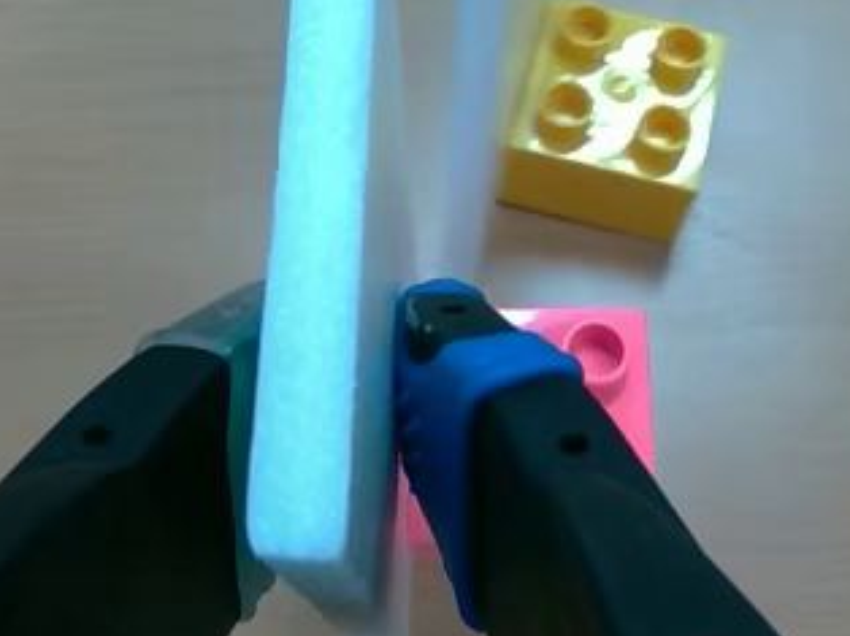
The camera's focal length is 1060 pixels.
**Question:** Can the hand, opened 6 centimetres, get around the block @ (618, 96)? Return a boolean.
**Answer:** true

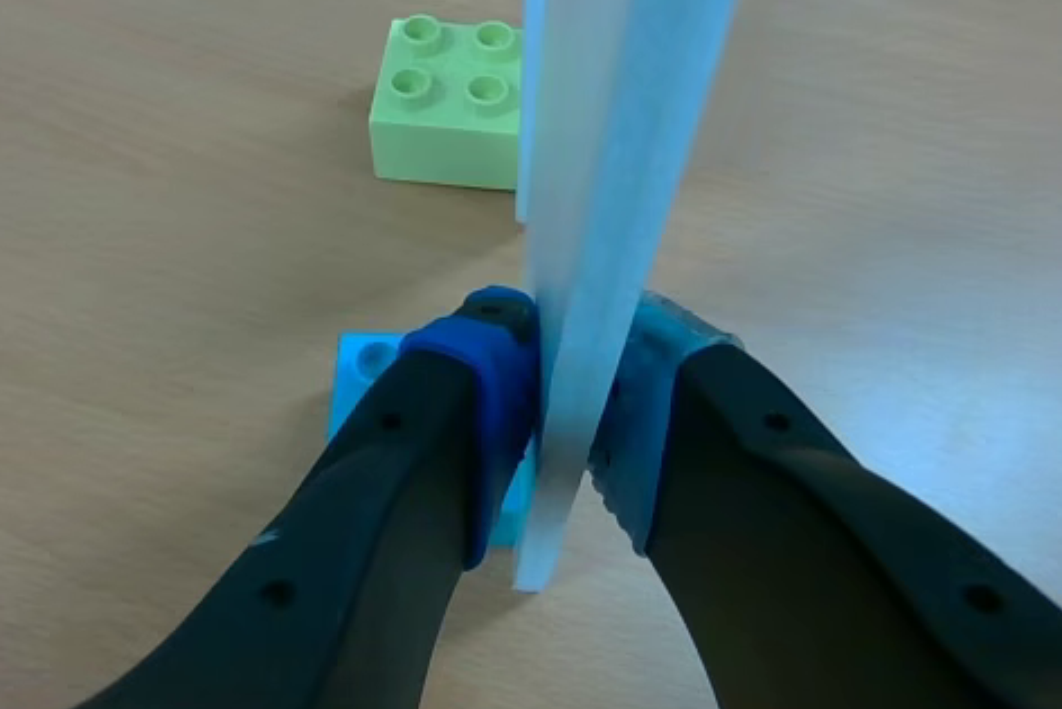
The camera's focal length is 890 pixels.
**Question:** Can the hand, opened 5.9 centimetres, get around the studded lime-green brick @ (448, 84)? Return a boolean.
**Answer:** true

